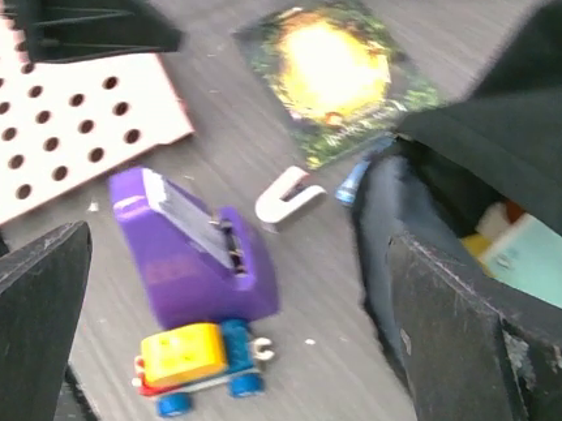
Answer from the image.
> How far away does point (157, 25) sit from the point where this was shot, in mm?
About 305 millimeters from the camera.
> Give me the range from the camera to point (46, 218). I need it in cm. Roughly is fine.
Approximately 61 centimeters.
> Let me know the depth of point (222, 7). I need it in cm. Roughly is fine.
About 70 centimeters from the camera.
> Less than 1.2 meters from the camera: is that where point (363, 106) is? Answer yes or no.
Yes
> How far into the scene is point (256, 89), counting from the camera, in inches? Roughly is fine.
Roughly 25 inches from the viewpoint.
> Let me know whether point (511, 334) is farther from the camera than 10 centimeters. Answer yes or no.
No
